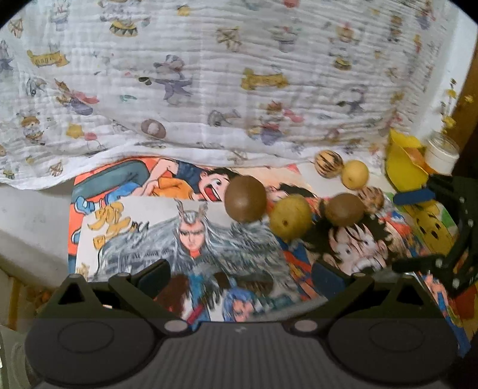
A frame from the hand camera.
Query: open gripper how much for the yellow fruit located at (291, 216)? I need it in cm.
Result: 5.4 centimeters.
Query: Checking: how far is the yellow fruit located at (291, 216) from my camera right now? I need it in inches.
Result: 9.8 inches.
